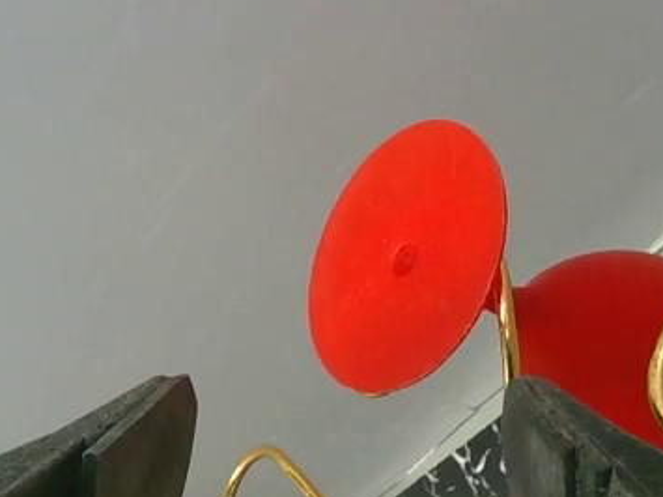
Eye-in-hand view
How far off is the surface at (531, 354) from whoever took this picture? Use metres. Digits only. 0.220
What's the depth of the surface at (318, 383) in this frame? Use metres. Digits only. 0.561
How much distance separates the camera from the surface at (174, 471)? Use metres. Digits only. 0.137
How far into the scene is the surface at (202, 232), counting from the camera? Use metres. Digits only. 0.440
Which object has the greater depth, the surface at (75, 479) or the surface at (361, 2)? surface at (361, 2)
The surface at (107, 355) — depth? Use metres. Digits only. 0.498
